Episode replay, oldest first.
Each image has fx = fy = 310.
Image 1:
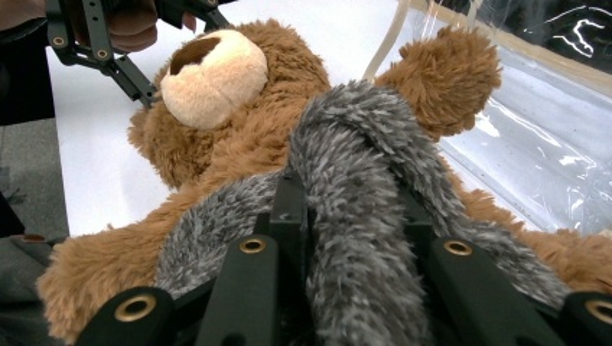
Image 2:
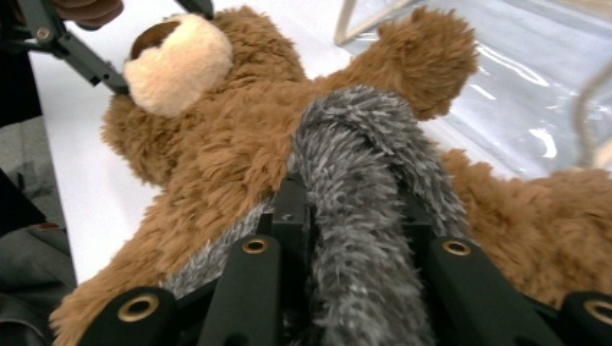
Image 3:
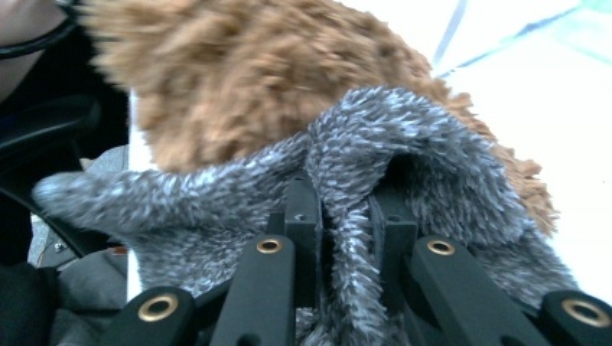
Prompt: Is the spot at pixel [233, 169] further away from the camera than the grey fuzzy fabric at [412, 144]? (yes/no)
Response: Yes.

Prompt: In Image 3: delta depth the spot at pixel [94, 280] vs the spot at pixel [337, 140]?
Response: 0.251 m.

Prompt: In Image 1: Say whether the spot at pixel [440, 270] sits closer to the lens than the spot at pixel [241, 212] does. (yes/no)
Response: Yes.

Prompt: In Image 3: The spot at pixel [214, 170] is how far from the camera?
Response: 0.106 m.

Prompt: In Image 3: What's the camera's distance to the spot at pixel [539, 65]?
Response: 0.270 m.

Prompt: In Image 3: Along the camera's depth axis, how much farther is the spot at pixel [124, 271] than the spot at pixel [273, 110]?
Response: 0.243 m.

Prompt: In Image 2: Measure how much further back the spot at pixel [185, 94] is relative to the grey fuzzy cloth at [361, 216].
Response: 0.105 m.

